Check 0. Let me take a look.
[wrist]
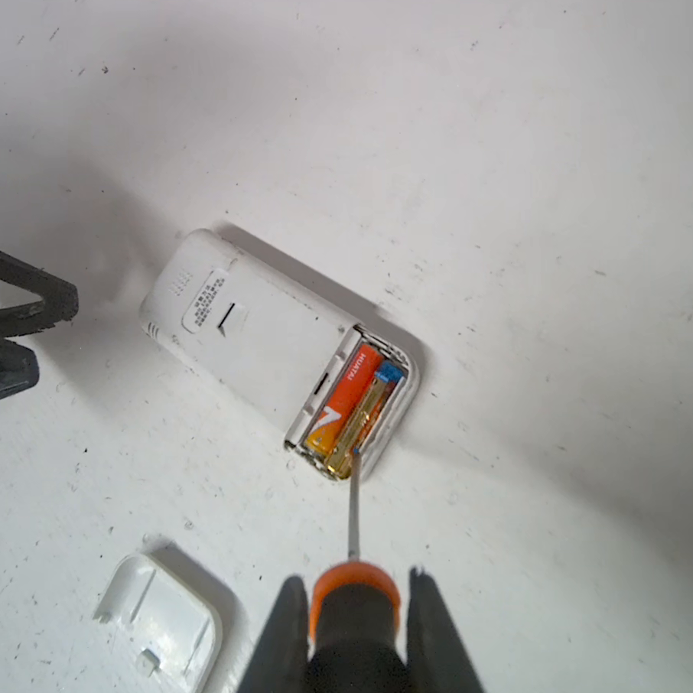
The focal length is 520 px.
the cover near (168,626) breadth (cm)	3.6
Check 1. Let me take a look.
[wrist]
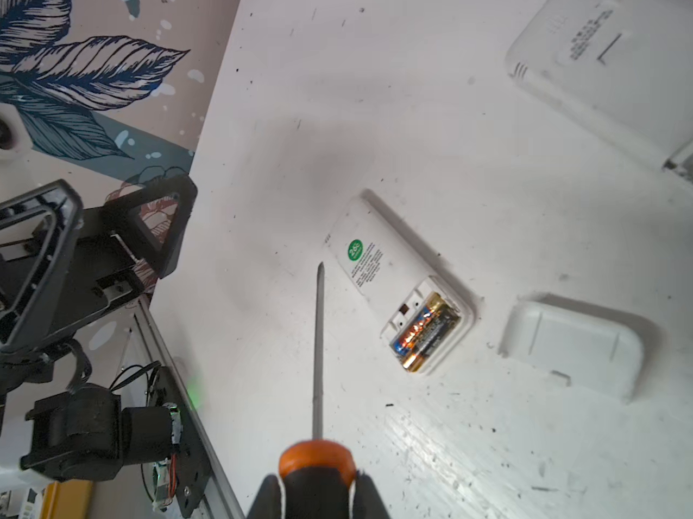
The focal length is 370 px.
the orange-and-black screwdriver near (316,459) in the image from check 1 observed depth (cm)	8.5
